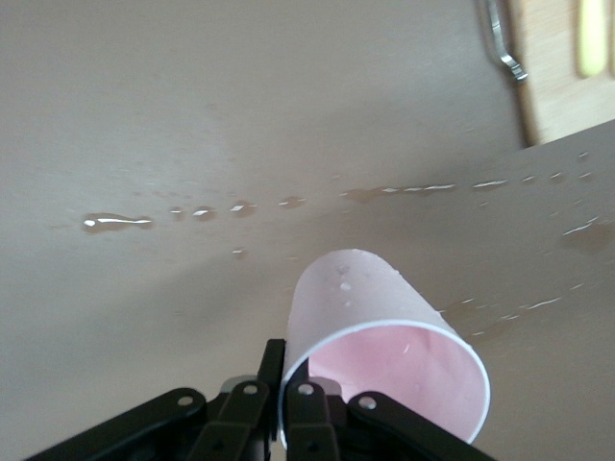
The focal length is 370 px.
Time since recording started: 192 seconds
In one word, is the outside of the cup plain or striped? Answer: Plain
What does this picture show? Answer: A black robot gripper holds a pink cup above a grey surface with drops and small puddles of liquid on it.
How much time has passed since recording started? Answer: 192 seconds
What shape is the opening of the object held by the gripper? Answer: Round
how far apart the cup near x=370, y=301 and point x=539, y=121
Answer in millimetres. Answer: They're about 305 mm apart.
